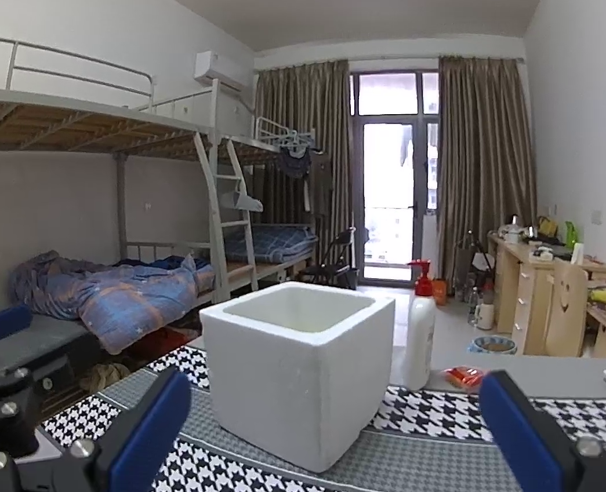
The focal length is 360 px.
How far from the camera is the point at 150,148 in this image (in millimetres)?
2525

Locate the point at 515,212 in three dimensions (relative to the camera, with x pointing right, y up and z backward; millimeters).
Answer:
(2296, 398, -3361)

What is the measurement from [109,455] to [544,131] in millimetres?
3864

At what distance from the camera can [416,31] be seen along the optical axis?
354.3 centimetres

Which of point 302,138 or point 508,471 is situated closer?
point 508,471

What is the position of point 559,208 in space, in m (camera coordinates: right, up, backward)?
(2.215, 0.369, -2.496)

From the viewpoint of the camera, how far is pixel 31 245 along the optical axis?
1866mm

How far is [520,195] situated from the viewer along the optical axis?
331.4 cm

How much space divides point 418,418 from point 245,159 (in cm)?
339.7

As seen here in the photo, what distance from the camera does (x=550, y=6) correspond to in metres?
2.032

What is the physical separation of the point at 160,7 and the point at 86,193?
1.979 meters

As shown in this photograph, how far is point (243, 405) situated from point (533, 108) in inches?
163.36

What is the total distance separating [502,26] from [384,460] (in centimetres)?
435.7

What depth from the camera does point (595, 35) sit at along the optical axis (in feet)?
4.527

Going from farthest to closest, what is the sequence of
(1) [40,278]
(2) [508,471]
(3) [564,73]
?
(3) [564,73]
(1) [40,278]
(2) [508,471]

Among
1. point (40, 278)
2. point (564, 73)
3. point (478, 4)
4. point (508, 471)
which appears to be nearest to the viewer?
point (508, 471)

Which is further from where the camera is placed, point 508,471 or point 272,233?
point 272,233

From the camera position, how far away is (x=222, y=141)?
2.370 m

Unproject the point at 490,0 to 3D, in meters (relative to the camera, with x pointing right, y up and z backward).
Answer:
(1.770, 2.510, -2.548)

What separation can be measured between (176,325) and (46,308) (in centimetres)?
100.7

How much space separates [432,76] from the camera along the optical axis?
3719mm

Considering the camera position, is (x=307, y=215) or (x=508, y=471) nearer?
(x=508, y=471)

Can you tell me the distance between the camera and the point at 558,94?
2303 mm
